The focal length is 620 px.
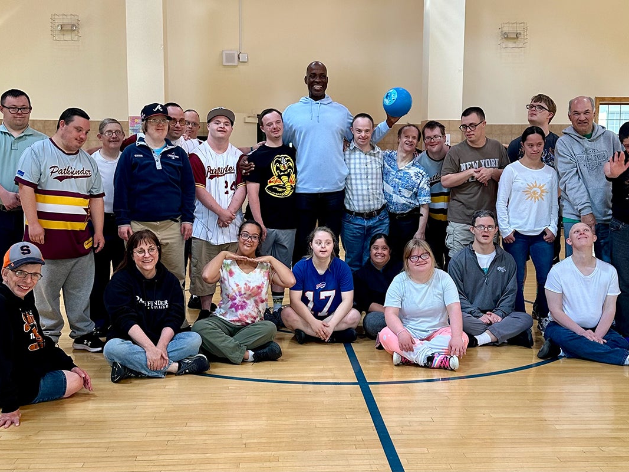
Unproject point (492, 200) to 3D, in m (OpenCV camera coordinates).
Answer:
(1.44, -0.28, 4.98)

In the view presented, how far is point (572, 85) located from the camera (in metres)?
11.9

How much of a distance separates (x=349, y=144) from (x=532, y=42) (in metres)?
8.35

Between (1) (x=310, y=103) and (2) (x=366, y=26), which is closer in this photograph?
(1) (x=310, y=103)

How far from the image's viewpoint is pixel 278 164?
4886mm

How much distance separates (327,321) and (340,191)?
1074 mm

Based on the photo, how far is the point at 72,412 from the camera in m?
3.21

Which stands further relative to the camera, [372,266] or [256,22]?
[256,22]

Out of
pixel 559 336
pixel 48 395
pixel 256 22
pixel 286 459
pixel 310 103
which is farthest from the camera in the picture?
pixel 256 22

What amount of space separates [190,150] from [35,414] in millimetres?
2314

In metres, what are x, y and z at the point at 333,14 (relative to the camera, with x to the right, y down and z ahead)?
(0.38, -4.26, 11.90)

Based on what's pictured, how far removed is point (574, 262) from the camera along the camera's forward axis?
14.0ft

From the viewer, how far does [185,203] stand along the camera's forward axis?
4534 millimetres

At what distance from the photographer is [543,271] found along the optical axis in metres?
4.78

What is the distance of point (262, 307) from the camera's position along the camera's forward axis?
4297 mm

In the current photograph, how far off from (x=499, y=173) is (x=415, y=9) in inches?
316

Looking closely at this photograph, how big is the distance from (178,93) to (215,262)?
8269 mm

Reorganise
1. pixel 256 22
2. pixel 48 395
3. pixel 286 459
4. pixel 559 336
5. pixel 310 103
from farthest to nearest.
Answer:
pixel 256 22, pixel 310 103, pixel 559 336, pixel 48 395, pixel 286 459

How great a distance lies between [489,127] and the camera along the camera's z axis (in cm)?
1187

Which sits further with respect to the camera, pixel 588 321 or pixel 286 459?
pixel 588 321

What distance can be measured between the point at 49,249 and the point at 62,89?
930 cm

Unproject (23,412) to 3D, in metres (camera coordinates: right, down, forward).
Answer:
(-1.51, 0.92, 3.23)

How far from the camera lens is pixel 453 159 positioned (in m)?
4.94
